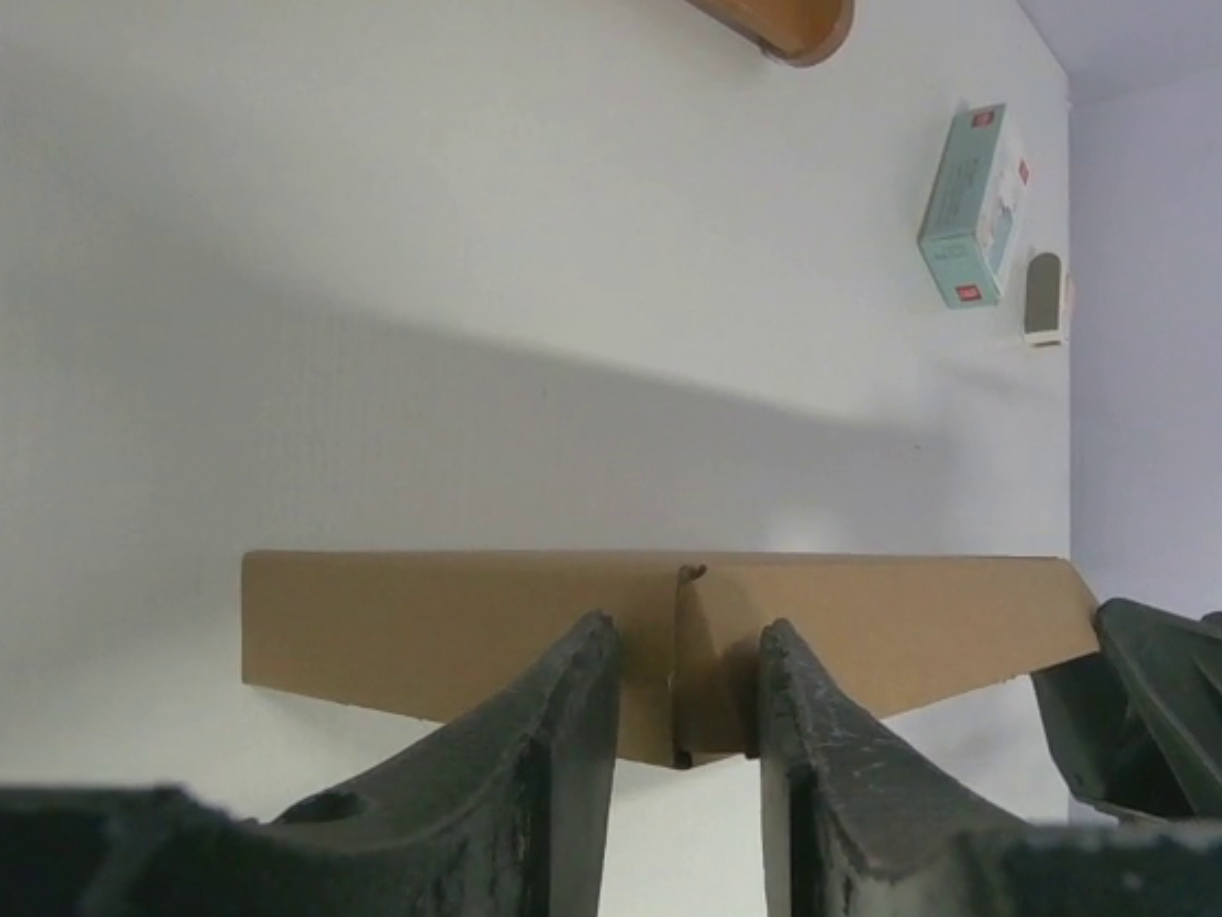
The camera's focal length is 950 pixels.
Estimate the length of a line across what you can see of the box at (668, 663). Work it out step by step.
True size ≈ 3.3 cm
Edge pixels: (668, 766), (669, 553)
Size in the image = √((669 - 668)² + (766 - 553)²) = 213 px
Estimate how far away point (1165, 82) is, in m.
0.777
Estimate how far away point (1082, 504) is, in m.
0.791
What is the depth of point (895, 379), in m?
0.496
